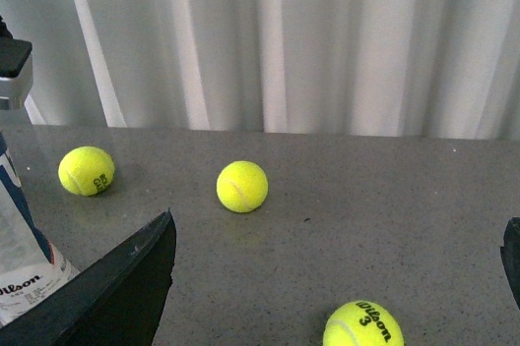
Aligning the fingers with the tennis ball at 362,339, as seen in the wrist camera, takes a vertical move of 22.6 centimeters down.
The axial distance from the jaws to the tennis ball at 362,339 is 11.3 centimeters.
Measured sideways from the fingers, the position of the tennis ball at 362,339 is 4.1 centimeters right.
